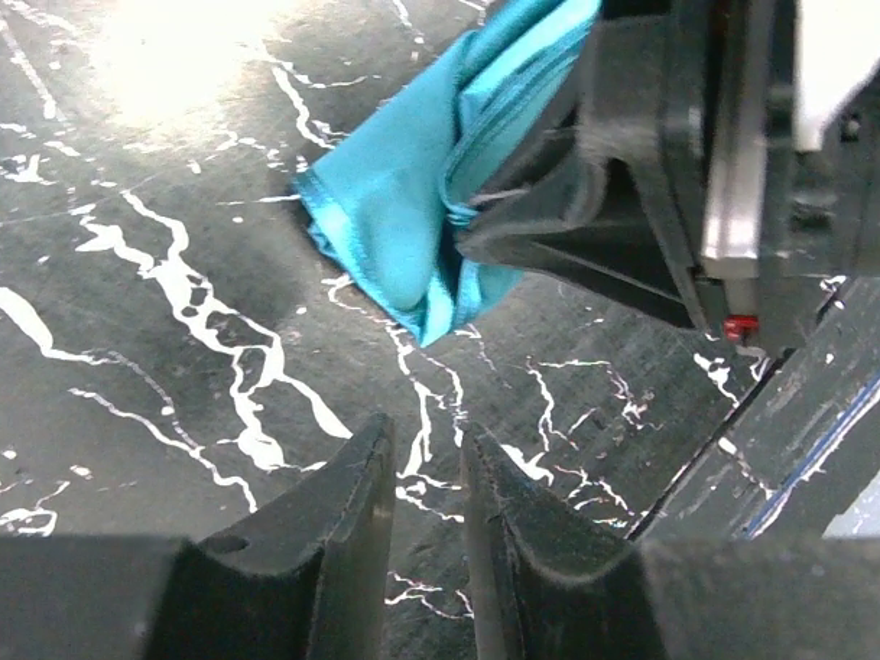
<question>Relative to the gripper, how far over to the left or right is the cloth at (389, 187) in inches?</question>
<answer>left by 0.5 inches</answer>
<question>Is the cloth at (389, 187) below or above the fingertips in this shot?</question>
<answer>above</answer>
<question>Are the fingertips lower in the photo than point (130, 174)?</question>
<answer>yes</answer>
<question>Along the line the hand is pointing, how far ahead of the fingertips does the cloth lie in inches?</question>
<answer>3.4 inches</answer>
